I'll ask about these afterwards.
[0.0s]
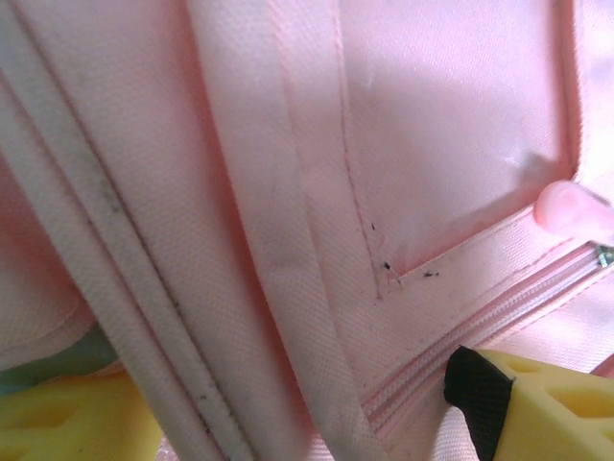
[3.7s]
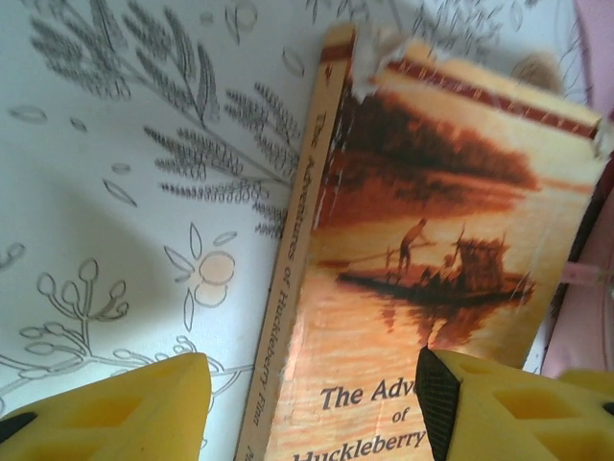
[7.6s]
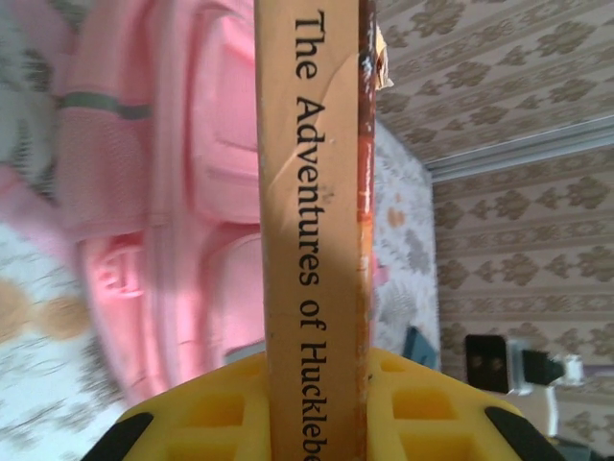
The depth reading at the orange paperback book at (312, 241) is 59 mm.
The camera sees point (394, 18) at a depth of 509 mm.
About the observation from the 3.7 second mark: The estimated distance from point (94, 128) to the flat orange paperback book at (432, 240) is 97 mm.
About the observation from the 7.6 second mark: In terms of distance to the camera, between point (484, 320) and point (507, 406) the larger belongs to point (484, 320).
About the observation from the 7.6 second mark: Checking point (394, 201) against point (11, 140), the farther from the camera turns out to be point (394, 201).
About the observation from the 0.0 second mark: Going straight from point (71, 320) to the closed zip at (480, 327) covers 99 mm.
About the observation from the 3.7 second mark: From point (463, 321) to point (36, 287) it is 131 mm.
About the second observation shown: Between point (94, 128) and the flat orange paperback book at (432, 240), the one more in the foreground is point (94, 128).
